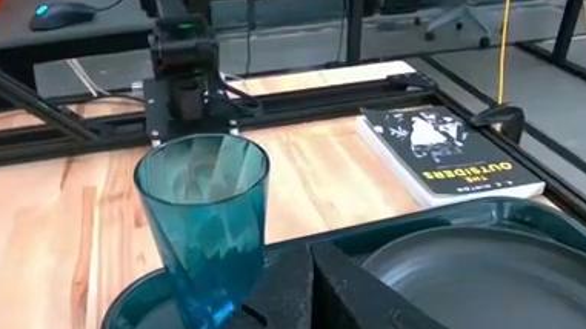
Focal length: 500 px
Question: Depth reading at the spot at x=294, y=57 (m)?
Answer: Roughly 3.139 m.

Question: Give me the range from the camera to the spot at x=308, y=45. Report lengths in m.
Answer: Roughly 3.320 m.

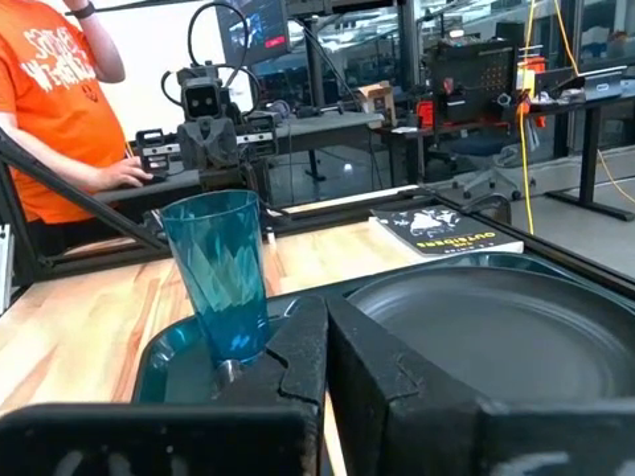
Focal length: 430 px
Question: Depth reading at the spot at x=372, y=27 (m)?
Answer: Roughly 3.417 m.

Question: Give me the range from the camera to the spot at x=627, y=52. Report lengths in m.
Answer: Roughly 4.093 m.

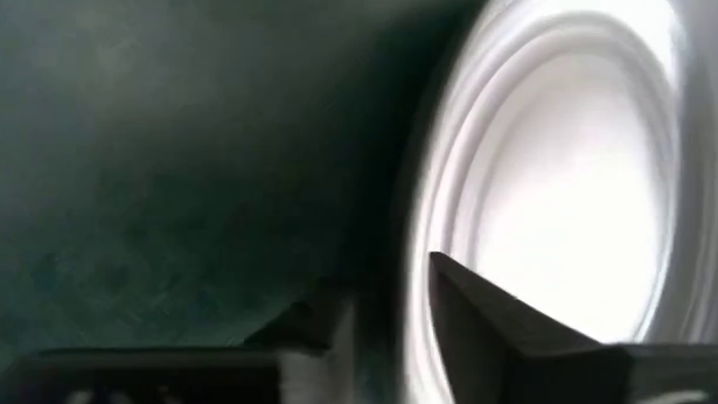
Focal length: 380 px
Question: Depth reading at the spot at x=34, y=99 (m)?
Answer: Roughly 0.076 m.

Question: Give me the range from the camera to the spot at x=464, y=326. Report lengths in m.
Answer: Roughly 0.076 m.

